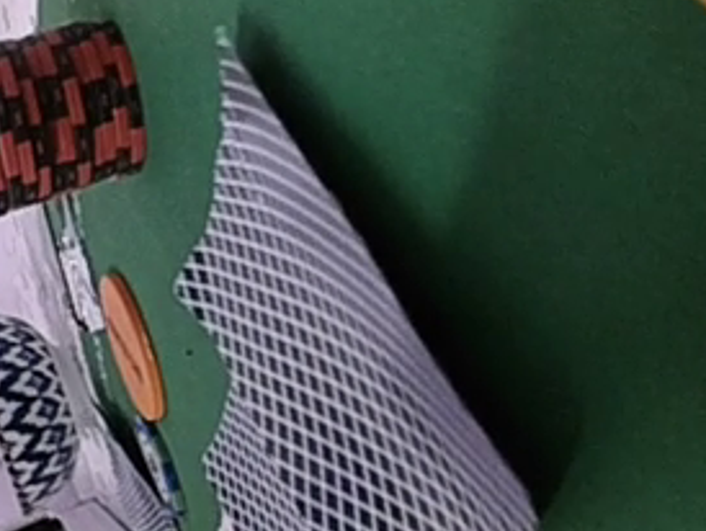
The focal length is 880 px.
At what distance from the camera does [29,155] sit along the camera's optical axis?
0.181 metres

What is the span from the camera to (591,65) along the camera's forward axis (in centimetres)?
7.1

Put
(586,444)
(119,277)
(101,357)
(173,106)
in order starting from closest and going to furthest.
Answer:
(586,444)
(173,106)
(119,277)
(101,357)

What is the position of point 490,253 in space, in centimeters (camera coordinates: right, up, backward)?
(1.4, 0.1, -9.2)

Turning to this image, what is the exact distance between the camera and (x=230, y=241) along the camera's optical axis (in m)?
0.139

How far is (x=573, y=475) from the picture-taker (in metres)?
0.089

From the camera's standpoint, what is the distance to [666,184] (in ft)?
0.221

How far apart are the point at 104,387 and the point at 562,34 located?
1.099 ft

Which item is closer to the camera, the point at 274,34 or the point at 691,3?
the point at 691,3

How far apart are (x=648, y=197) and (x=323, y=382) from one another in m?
0.062

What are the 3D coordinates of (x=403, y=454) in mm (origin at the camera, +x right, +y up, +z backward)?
(6, -23, -106)

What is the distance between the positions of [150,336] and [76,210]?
0.269ft

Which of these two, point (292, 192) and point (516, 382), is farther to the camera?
point (292, 192)

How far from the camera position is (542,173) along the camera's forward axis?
0.265 feet

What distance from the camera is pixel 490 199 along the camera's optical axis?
0.089 metres

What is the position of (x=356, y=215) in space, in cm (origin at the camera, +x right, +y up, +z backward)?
(0.1, 0.7, -11.6)

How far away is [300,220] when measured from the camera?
114mm

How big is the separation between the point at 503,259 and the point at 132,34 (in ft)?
0.418

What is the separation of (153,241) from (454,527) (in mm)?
136

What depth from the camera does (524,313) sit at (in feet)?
0.293

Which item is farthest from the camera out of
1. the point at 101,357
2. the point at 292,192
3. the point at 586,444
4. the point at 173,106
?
the point at 101,357

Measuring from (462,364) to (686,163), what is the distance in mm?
45

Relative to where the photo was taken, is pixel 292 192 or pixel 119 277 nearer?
pixel 292 192
